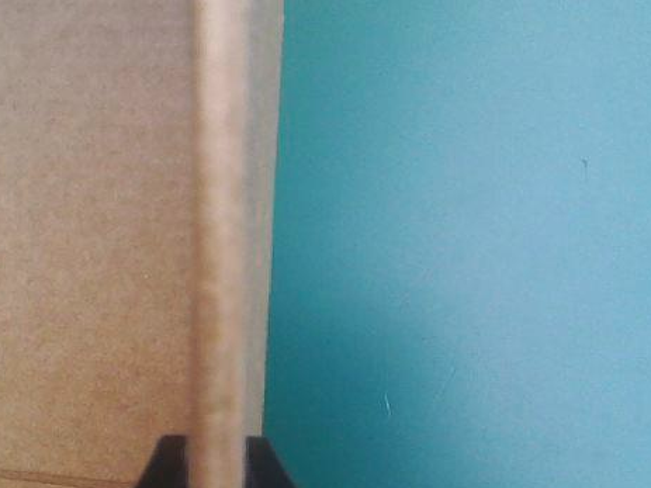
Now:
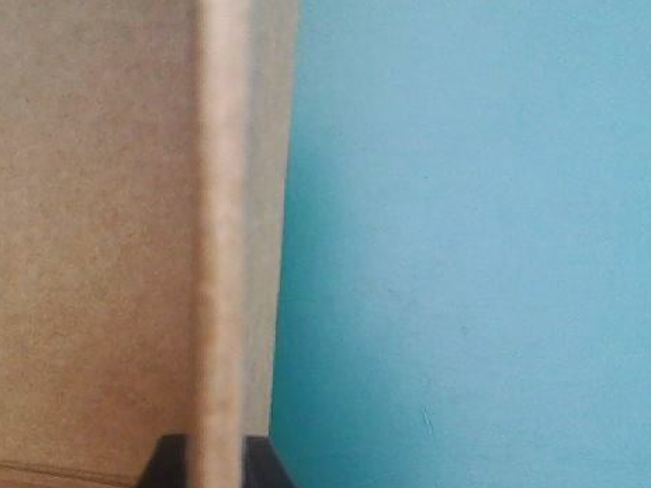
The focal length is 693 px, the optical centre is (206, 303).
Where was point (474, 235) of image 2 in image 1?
[435, 272]
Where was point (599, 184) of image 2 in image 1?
[531, 241]
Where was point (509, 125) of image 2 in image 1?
[468, 196]
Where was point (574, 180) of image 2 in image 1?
[513, 237]
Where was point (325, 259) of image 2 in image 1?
[325, 282]
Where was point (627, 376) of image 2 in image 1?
[542, 383]
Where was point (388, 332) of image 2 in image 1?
[365, 337]
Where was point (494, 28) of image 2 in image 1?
[463, 128]
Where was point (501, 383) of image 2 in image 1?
[445, 380]
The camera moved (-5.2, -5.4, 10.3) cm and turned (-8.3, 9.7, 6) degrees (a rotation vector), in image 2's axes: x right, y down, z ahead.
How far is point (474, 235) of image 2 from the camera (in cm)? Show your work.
Match in image 1: (435, 272)
Lens distortion: small
Without the rotation = (435, 272) rotated by (8.3, -9.7, -6) degrees = (304, 156)
Shift in x = 304 - 474 = -170 px
Pixels from centre = 304 - 206 = 98 px
Depth = (focal length * move right - pixels from centre * move ahead) / shift = (693 * (-5.2) - 98 * 10.3) / (-170) = (-3603.6 - 1009.4) / (-170) = -4613 / (-170) = 27.1 cm
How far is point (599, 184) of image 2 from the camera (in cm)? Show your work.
Match in image 1: (531, 241)
Lens distortion: small
Without the rotation = (531, 241) rotated by (8.3, -9.7, -6) degrees = (391, 118)
Shift in x = 391 - 599 = -208 px
Pixels from centre = 391 - 206 = 185 px
Depth = (focal length * move right - pixels from centre * move ahead) / shift = (693 * (-5.2) - 185 * 10.3) / (-208) = (-3603.6 - 1905.5) / (-208) = -5509.1 / (-208) = 26.5 cm
